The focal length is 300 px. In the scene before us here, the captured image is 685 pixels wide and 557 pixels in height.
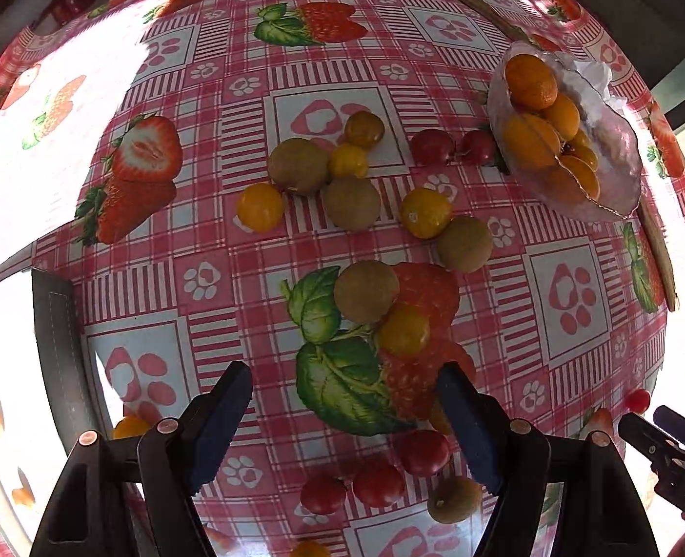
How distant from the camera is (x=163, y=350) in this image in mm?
123

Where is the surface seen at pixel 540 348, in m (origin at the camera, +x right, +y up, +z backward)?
(0.110, -0.038, -0.138)

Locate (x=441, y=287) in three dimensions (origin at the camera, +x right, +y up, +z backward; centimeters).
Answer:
(4.8, -0.4, -14.0)

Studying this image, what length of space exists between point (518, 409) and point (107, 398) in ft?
0.725

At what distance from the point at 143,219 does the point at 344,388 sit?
134 mm

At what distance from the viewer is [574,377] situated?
0.450 feet

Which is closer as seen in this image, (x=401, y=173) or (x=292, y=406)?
(x=292, y=406)

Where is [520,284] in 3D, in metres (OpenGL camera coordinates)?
(0.097, -0.003, -0.144)

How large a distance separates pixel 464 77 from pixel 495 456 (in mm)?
227

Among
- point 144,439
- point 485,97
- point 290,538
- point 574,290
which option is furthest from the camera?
point 485,97

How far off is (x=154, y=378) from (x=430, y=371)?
0.436 ft

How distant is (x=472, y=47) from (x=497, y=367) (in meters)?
0.248

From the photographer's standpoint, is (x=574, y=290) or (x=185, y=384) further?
(x=574, y=290)

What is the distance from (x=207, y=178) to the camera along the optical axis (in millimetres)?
141

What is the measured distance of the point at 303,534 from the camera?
111 mm

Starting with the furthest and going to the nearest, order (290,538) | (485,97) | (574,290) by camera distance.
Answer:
(485,97), (574,290), (290,538)

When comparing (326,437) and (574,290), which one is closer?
(326,437)

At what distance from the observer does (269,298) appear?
132 mm

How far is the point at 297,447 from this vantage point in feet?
0.397

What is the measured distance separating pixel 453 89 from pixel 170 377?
0.789 feet

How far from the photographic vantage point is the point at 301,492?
0.354 ft

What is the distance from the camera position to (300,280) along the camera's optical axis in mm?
135

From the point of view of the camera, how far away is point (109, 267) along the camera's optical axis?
0.127 metres
